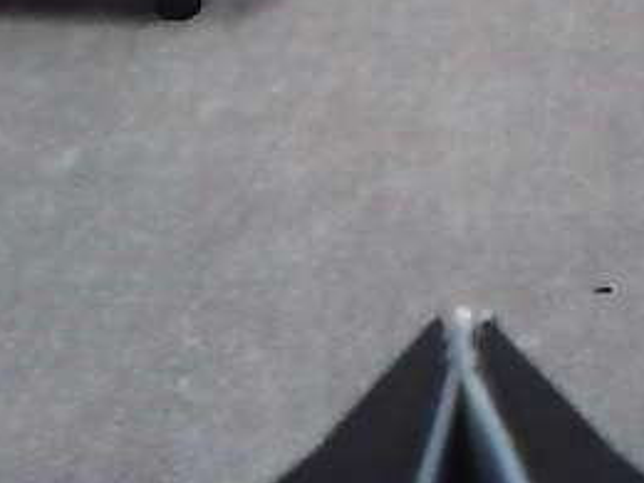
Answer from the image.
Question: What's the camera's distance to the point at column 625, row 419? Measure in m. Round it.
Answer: 0.28 meters

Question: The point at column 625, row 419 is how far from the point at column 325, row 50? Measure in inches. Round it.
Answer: 8 inches

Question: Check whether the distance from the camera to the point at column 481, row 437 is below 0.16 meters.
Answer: yes

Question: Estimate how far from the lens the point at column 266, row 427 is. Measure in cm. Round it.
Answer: 28 centimeters

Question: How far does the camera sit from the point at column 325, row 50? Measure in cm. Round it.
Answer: 43 centimeters

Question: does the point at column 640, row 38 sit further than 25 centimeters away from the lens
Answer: yes

